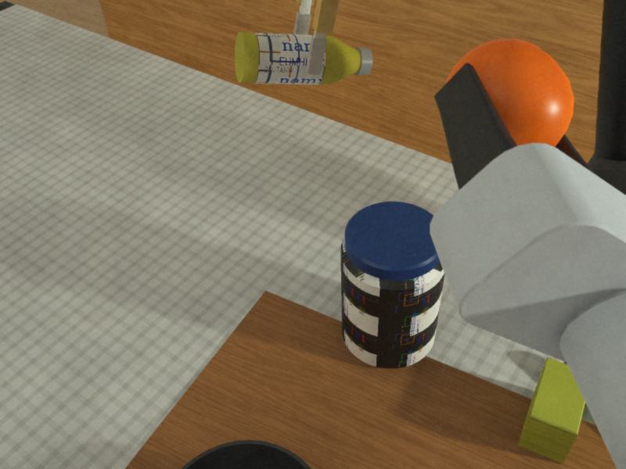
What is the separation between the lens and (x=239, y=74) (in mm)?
677

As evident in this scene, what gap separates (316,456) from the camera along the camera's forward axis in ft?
1.69

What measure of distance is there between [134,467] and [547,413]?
332 millimetres

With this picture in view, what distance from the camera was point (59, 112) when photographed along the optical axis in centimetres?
91.5

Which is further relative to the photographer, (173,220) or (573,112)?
(573,112)

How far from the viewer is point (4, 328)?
2.062 feet

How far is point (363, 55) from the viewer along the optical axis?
699 millimetres

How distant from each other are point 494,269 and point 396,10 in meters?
0.80

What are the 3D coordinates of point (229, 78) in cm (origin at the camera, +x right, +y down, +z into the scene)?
(-16.5, -30.9, 124.7)

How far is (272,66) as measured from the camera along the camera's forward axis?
65.9 cm

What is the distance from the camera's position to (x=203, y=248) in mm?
699

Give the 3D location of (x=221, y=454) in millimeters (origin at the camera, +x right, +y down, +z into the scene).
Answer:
(-69, 167, 477)

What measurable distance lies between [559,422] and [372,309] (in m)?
0.16

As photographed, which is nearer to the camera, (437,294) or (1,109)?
(437,294)

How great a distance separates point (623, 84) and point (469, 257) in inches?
13.05

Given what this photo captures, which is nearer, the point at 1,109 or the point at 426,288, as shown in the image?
the point at 426,288

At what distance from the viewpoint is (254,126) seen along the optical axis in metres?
0.87
